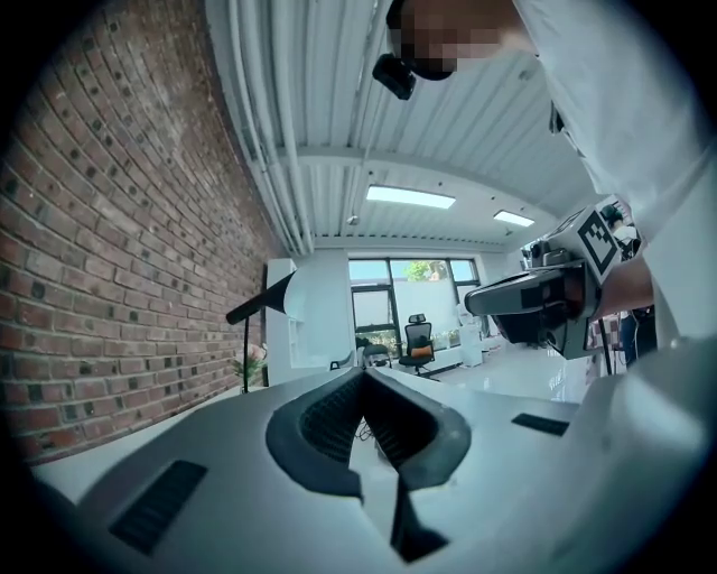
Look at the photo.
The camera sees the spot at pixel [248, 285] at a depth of 1.4 m.
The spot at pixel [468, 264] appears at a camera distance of 4.3 m.
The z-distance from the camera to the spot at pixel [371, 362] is 2.9 m.
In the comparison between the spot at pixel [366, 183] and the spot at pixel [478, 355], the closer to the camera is the spot at pixel [366, 183].
